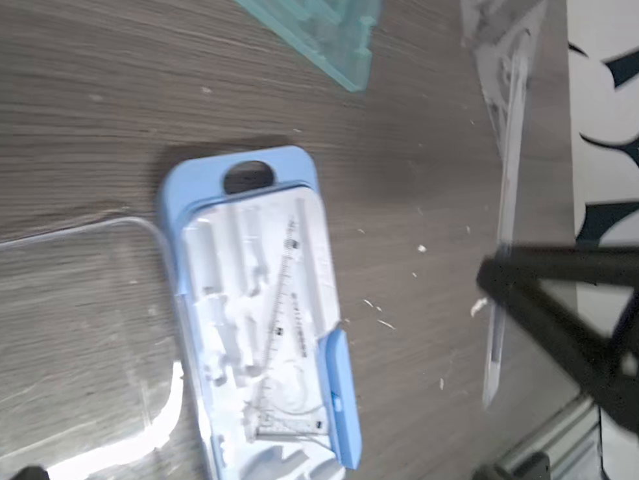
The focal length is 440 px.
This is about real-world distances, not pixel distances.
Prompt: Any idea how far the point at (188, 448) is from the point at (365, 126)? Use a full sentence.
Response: A string stretched from the point at (188, 448) to the point at (365, 126) would measure 23.6 cm.

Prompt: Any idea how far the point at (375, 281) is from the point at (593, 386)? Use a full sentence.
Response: A string stretched from the point at (375, 281) to the point at (593, 386) would measure 16.3 cm.

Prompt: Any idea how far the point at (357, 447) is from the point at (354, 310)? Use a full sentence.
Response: A string stretched from the point at (357, 447) to the point at (354, 310) would measure 8.4 cm.

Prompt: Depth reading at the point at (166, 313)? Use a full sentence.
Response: By my estimate, the point at (166, 313) is 21.0 cm from the camera.

